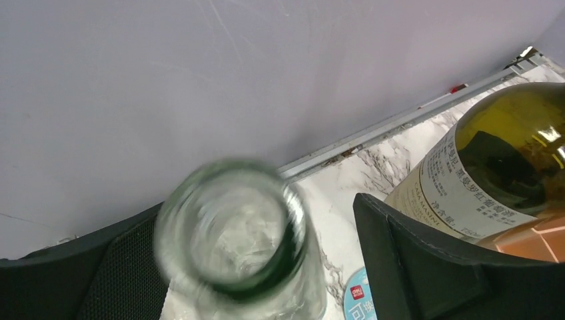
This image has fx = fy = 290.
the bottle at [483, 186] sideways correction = right 11.1 cm
